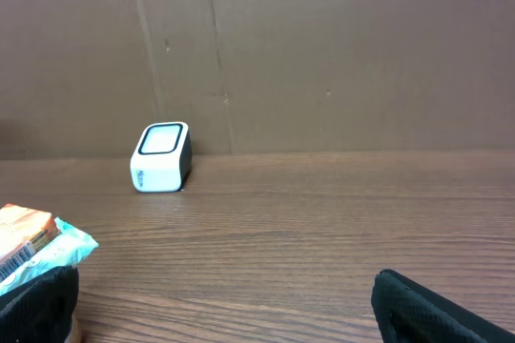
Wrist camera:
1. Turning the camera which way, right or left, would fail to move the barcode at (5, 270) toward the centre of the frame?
right
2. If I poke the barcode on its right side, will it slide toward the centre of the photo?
no
